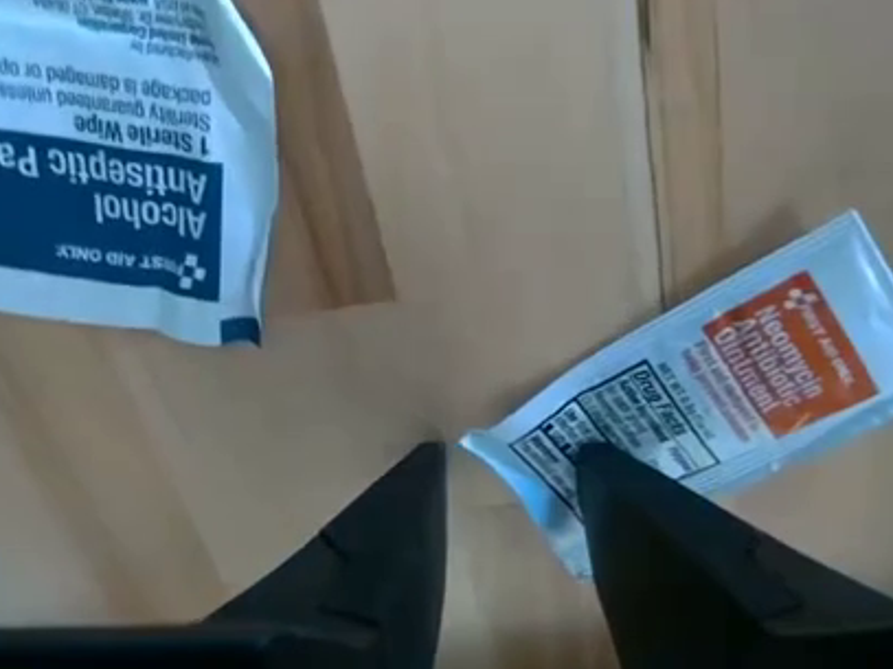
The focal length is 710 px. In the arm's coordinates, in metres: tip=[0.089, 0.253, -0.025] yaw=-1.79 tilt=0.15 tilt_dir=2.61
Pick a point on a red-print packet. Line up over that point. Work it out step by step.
Red-print packet: pixel (788, 360)
Where the gripper would land: (527, 465)
Error right in the picture: about 0.032 m
Error up in the picture: about 0.023 m
Picture right, in the arm's axes = (cos(yaw), sin(yaw)) = (cos(-1.79), sin(-1.79)) = (-0.217, -0.976)
Picture up, in the arm's axes = (-sin(yaw), cos(yaw)) = (0.976, -0.217)
Move = error right * picture right + error up * picture up = 0.032 * (-0.217, -0.976) + 0.023 * (0.976, -0.217) = (0.016, -0.036) m
New position = tip + move = (0.089, 0.253) + (0.016, -0.036) = (0.105, 0.217) m
Distance to move = sqrt(0.016^2 + (-0.036)^2) = 0.039 m
Lined up already (within 0.02 m)? 0.039 >= 0.02, so no
